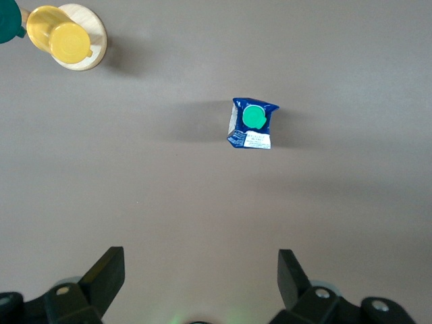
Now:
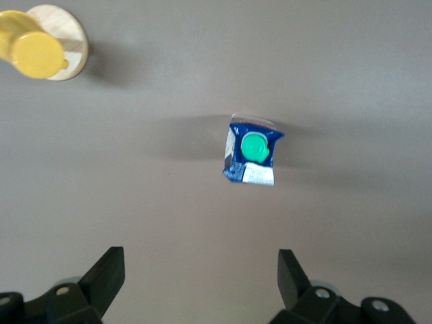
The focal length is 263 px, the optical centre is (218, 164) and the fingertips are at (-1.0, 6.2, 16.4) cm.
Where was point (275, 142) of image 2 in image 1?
[271, 112]
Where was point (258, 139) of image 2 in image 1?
[257, 110]
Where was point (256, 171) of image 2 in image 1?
[255, 137]
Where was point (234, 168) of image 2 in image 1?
[237, 135]
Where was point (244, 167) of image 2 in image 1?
[245, 134]
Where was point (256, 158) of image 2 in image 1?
[255, 125]
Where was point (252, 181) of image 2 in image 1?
[252, 145]
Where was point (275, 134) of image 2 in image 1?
[271, 106]
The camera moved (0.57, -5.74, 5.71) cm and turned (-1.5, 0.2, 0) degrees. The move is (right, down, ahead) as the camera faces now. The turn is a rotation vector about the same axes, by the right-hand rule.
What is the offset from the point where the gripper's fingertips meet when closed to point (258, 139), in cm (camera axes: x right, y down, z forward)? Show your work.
Same point in image 1: (257, 110)
Lens distortion: small
Corrected for the turn = (257, 110) rotated by (1.5, -0.2, 0) degrees = (256, 103)
Parallax in y = 103 - 139 = -36 px
Pixels from centre = 103 - 164 = -61 px
Depth = (focal length * move down - pixels from centre * move ahead) / parallax = (263 * (-5.74) - (-61) * 5.71) / (-36) = (-1509.62 - (-348.31)) / (-36) = -1161.31 / (-36) = 32.3 cm
Right of the camera = (x - centre x) * depth / focal length = (258 - 218) * 32.3 / 263 = 4.9 cm
Down from the camera = (y - centre y) * depth / focal length = (139 - 164) * 32.3 / 263 = -3.1 cm
From the fingertips = (right, down, depth) - fingertips = (4.9, -3.1, 32.3) - (-1.0, 6.2, 16.4) = (5.9, -9.3, 15.9) cm
Between the fingers? no
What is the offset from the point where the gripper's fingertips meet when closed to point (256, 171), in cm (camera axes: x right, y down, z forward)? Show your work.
Same point in image 1: (255, 137)
Lens distortion: small
Corrected for the turn = (255, 137) rotated by (1.5, -0.2, 0) degrees = (254, 130)
Parallax in y = 130 - 171 = -41 px
Pixels from centre = 130 - 164 = -34 px
Depth = (focal length * move down - pixels from centre * move ahead) / parallax = (263 * (-5.74) - (-34) * 5.71) / (-41) = (-1509.62 - (-194.14)) / (-41) = -1315.48 / (-41) = 32.1 cm
Right of the camera = (x - centre x) * depth / focal length = (256 - 218) * 32.1 / 263 = 4.6 cm
Down from the camera = (y - centre y) * depth / focal length = (171 - 164) * 32.1 / 263 = 0.9 cm
From the fingertips = (right, down, depth) - fingertips = (4.6, 0.9, 32.1) - (-1.0, 6.2, 16.4) = (5.6, -5.3, 15.7) cm
Between the fingers? no
